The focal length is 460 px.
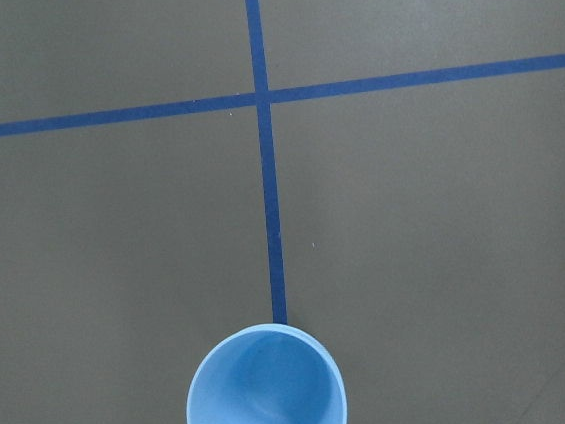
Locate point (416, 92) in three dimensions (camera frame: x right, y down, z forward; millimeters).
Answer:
(98, -87, 336)

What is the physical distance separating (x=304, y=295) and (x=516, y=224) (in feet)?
0.508

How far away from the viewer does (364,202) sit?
0.328 meters

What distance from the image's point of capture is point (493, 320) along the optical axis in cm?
30.9

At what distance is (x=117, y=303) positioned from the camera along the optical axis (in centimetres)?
33.5

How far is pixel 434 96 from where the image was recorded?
334mm

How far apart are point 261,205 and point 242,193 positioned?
0.017 metres

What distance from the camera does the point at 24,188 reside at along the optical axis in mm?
354

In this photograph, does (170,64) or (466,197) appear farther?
(170,64)

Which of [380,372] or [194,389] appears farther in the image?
[380,372]

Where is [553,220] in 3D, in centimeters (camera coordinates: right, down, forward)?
(18.6, 0.6, 31.5)

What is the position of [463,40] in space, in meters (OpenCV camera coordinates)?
(0.133, -0.126, 0.338)

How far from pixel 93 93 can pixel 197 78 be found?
0.270 ft

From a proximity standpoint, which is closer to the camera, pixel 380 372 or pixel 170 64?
pixel 380 372

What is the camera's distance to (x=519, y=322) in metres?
0.308

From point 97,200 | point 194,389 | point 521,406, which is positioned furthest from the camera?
point 97,200

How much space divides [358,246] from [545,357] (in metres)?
0.143

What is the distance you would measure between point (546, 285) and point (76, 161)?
34.9 centimetres

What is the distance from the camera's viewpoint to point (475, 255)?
1.037 ft

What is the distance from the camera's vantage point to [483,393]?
0.995 ft

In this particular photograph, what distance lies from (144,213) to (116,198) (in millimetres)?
25

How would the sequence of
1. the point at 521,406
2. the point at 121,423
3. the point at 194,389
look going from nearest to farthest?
the point at 194,389, the point at 521,406, the point at 121,423

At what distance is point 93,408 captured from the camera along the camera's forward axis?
0.326 meters
